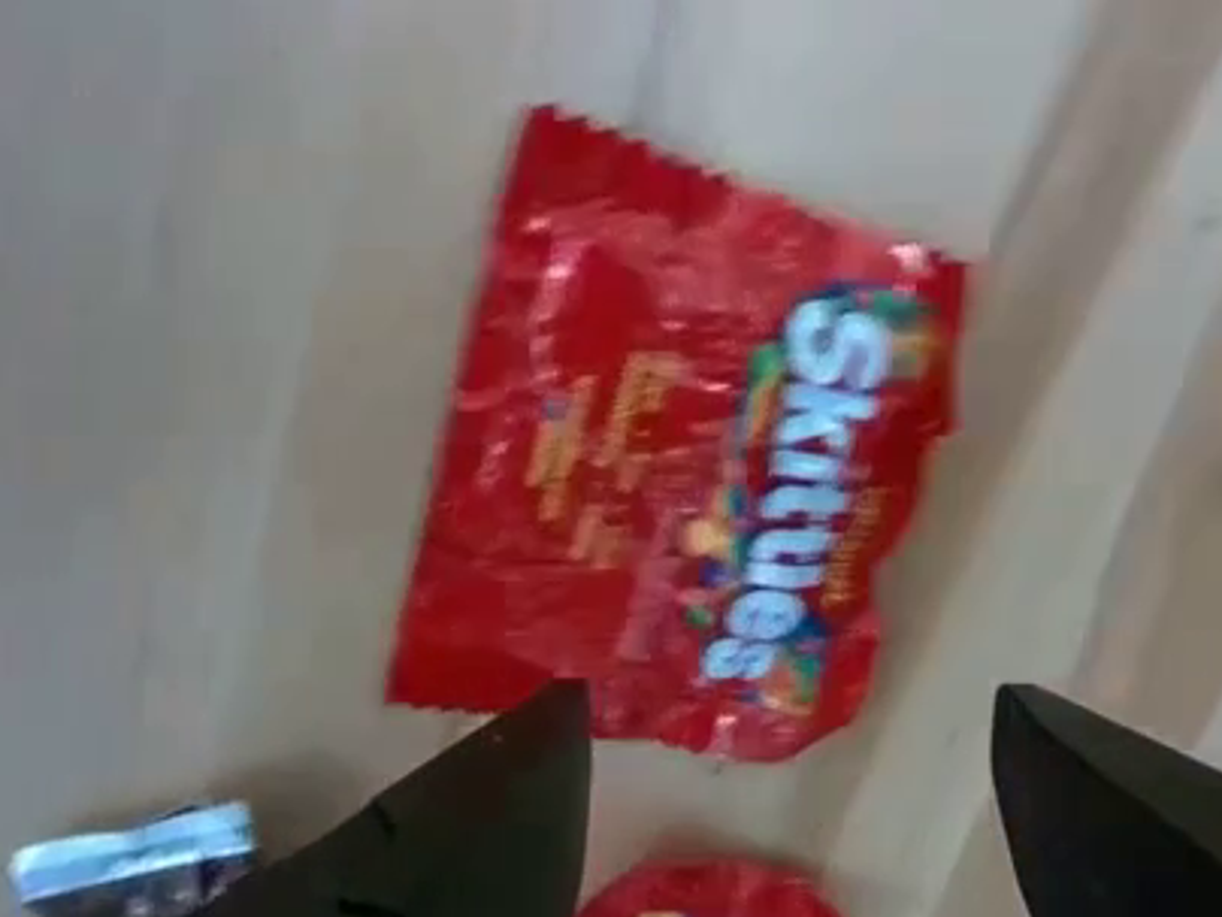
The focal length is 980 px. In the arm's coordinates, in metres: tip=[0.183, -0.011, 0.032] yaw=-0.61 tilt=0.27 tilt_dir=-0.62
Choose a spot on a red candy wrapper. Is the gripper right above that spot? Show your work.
Red candy wrapper: pixel (673, 482)
Going straight down, the gripper lands at: (710, 603)
Offset right in the picture ≈ -0.005 m
Offset up in the picture ≈ 0.019 m
Picture right, in the arm's axes = (cos(yaw), sin(yaw)) = (cos(-0.61), sin(-0.61)) = (0.820, -0.573)
Picture up, in the arm's axes = (-sin(yaw), cos(yaw)) = (0.573, 0.820)
Move = offset right * picture right + offset up * picture up = -0.005 * (0.820, -0.573) + 0.019 * (0.573, 0.820) = (0.007, 0.018) m
New position = tip + move = (0.183, -0.011) + (0.007, 0.018) = (0.190, 0.007) m
Distance to move = sqrt(0.007^2 + 0.018^2) = 0.019 m
Lined up (within 0.02 m)? 0.019 < 0.02, so yes
